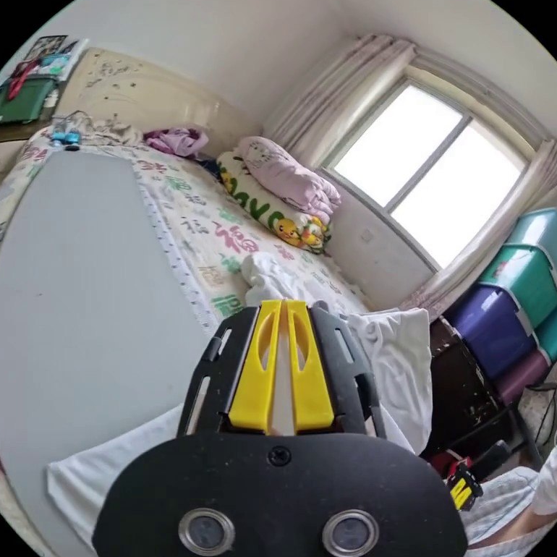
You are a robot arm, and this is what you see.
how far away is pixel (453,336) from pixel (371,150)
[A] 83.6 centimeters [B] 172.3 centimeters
B
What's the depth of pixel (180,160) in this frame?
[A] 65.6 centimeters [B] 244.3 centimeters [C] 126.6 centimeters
C
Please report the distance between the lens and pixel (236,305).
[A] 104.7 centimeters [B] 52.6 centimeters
B
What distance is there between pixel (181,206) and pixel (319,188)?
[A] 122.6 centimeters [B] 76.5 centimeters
B
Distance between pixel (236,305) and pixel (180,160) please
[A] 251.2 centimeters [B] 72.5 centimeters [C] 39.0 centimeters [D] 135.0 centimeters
D
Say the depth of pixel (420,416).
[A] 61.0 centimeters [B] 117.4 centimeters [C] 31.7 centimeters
C
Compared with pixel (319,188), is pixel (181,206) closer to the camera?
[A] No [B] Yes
B
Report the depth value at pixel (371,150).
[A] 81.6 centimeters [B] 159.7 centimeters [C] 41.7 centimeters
B
